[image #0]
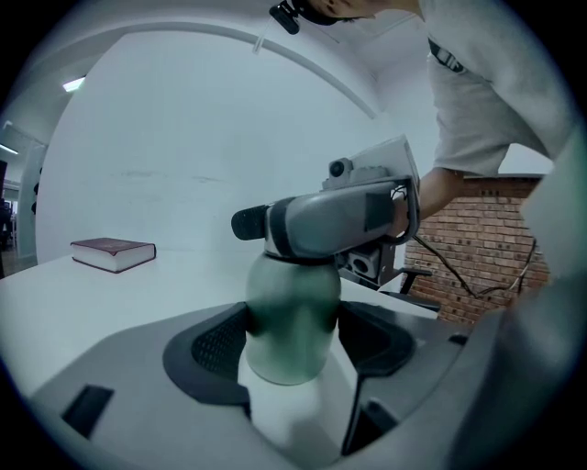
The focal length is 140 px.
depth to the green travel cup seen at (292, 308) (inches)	2.7
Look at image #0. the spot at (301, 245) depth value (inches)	2.0
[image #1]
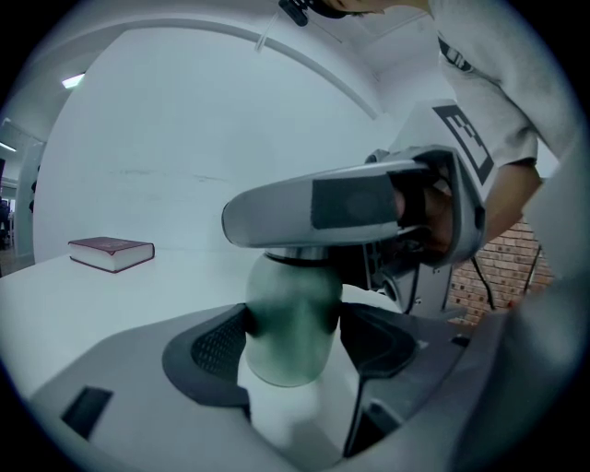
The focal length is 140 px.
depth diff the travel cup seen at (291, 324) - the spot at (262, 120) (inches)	-19.4
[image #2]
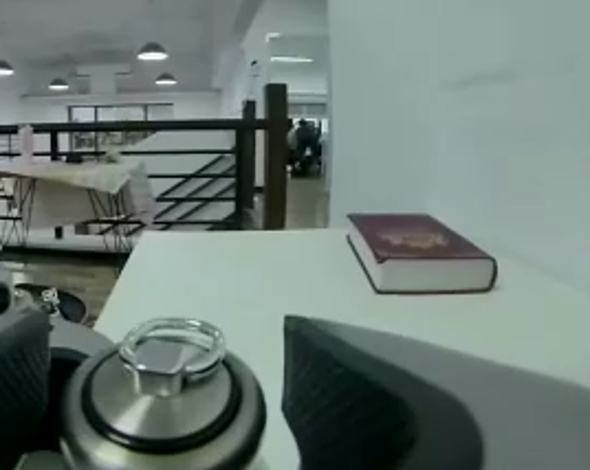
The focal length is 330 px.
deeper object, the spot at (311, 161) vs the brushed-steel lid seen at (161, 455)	spot at (311, 161)
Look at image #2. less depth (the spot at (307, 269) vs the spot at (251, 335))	spot at (251, 335)
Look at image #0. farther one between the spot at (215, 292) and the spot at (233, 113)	spot at (233, 113)
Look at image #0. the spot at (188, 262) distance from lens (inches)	13.8
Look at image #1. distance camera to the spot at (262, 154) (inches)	22.9
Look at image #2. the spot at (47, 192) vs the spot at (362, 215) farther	spot at (47, 192)
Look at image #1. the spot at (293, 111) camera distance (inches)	25.3
